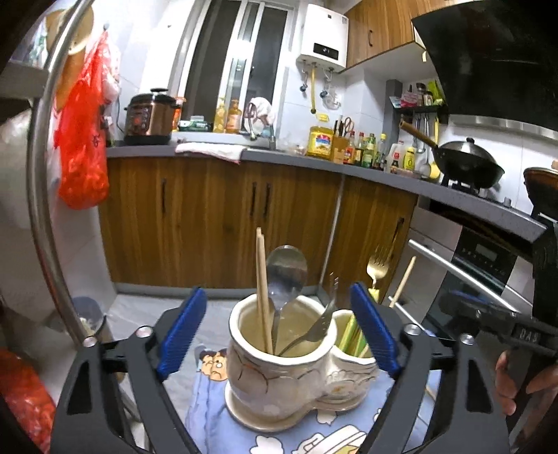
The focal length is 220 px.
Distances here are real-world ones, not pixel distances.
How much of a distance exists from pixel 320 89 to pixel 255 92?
1.624 feet

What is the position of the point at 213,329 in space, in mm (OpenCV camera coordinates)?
(-313, 469, 917)

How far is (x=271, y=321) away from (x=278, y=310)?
0.01 metres

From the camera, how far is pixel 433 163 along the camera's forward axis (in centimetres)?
97.8

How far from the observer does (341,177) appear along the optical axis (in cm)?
102.5

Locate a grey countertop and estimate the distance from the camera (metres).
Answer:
[146, 151], 0.729 metres

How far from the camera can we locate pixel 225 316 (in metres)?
1.01

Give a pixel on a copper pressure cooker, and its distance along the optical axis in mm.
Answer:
(150,117), 766 mm

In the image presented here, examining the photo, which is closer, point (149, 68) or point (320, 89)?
point (149, 68)

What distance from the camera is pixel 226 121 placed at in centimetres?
132.3

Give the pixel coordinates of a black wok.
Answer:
(469, 164)

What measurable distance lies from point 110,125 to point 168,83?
1.781ft

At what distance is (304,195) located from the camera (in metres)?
1.01

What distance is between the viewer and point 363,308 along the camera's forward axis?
100 millimetres

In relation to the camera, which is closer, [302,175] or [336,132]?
[302,175]

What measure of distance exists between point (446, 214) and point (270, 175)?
723mm

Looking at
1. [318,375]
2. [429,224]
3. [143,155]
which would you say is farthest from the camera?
[143,155]

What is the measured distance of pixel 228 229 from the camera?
3.198 ft

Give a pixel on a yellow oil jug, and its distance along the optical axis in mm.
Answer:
[319, 142], 1301 mm

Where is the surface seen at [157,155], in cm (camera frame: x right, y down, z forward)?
(-50.7, -31.3, 74.9)

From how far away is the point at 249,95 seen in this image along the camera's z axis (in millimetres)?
1399
